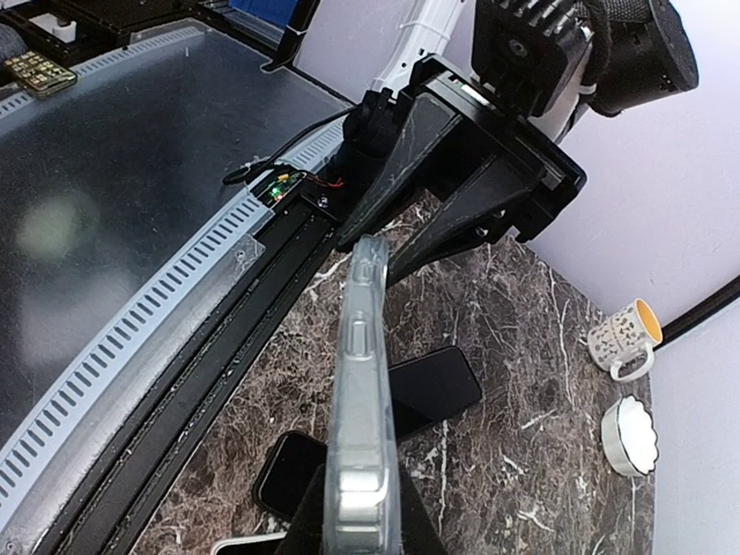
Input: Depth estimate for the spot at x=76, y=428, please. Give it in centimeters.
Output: 24.2 cm
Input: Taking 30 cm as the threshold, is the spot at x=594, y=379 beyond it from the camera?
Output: yes
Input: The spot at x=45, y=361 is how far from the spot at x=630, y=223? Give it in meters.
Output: 0.881 m
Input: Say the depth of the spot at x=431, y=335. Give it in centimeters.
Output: 46.7 cm
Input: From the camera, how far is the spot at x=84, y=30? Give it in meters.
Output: 0.485 m
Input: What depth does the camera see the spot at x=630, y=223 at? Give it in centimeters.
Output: 62.8 cm
